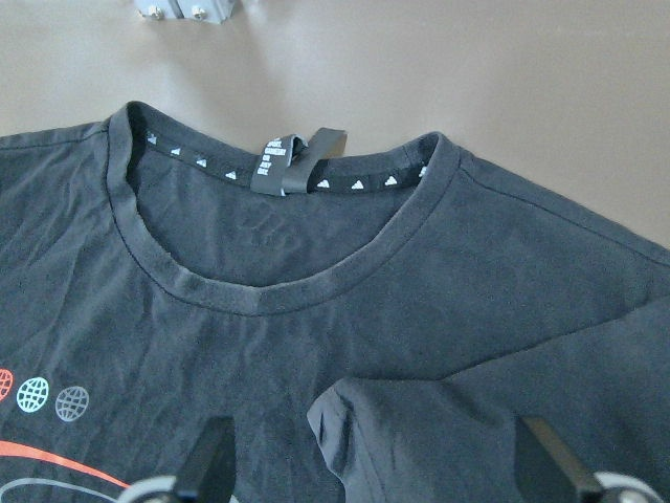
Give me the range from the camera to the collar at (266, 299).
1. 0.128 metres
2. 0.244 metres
2
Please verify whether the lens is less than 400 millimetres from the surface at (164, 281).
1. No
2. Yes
2
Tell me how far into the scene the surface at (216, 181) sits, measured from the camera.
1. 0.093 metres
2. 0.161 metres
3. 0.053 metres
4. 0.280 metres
4
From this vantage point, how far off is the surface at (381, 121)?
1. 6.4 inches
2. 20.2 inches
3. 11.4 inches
3
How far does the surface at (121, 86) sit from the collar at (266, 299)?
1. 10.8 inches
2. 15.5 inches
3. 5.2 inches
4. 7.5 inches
4
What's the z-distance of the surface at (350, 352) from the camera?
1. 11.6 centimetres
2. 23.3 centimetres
2
